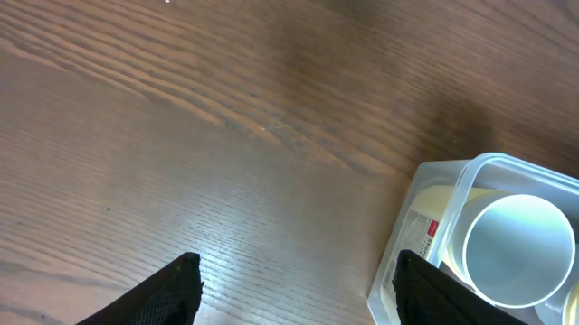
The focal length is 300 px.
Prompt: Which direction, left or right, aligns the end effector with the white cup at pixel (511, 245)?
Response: right

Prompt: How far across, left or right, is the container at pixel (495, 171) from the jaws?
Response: 5.9 inches right

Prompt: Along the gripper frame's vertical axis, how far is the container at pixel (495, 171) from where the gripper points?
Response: 1.1 inches down

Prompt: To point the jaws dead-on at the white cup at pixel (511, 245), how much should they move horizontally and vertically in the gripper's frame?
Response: 6.9 inches right / 3.4 inches down

